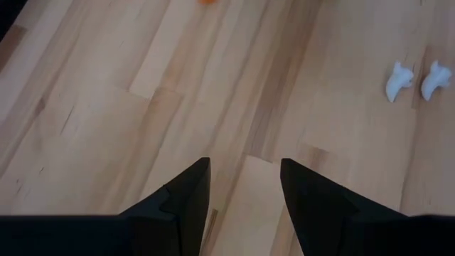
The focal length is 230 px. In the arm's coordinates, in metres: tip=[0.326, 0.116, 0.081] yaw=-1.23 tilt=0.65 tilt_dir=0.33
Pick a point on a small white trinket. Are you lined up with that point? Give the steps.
Small white trinket: at (402, 75)
Spot straight below the gripper: (240, 183)
Error right in the image ≈ 0.148 m
Error up in the image ≈ 0.094 m
Image right, in the arm's axes = (cos(yaw), sin(yaw)) = (cos(-1.23), sin(-1.23)) = (0.334, -0.942)
Image up, in the arm's axes = (-sin(yaw), cos(yaw)) = (0.942, 0.334)
Move = error right · image right + error up · image up = 0.148 · (0.334, -0.942) + 0.094 · (0.942, 0.334) = (0.138, -0.108) m
Goal = tip + move = (0.326, 0.116) + (0.138, -0.108) = (0.464, 0.008) m
Distance to move = √(0.138² + (-0.108)²) = 0.175 m
Lined up (within 0.02 m)? 0.175 ≥ 0.02, so no
